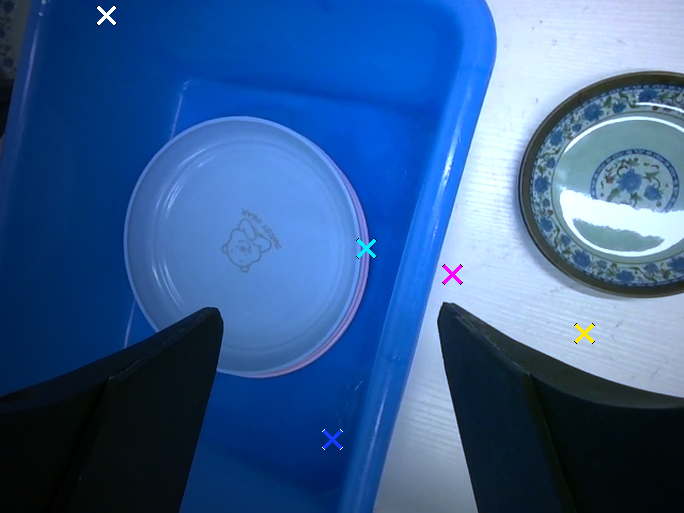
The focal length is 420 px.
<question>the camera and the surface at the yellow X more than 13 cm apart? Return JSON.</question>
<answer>{"estimate": true}</answer>
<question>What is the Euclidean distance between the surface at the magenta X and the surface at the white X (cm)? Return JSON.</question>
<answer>{"estimate_cm": 32.1}</answer>
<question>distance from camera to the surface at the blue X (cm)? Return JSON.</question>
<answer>{"estimate_cm": 34.9}</answer>
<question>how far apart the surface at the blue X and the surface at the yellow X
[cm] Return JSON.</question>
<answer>{"estimate_cm": 21.1}</answer>
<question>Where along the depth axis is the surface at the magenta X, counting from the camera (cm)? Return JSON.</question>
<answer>{"estimate_cm": 32.5}</answer>
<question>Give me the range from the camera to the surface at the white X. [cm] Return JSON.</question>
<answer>{"estimate_cm": 30.7}</answer>
